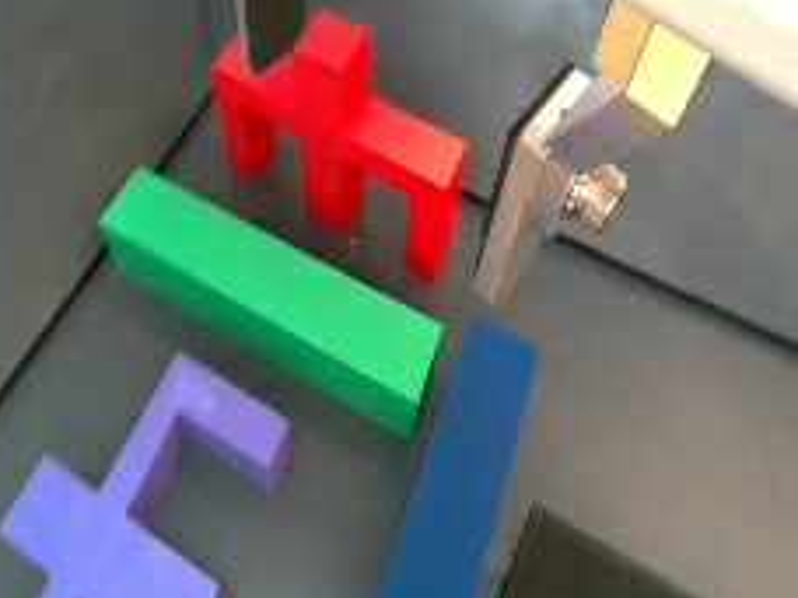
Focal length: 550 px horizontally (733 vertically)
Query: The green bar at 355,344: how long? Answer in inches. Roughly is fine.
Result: 8
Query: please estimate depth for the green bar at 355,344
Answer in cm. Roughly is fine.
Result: 28
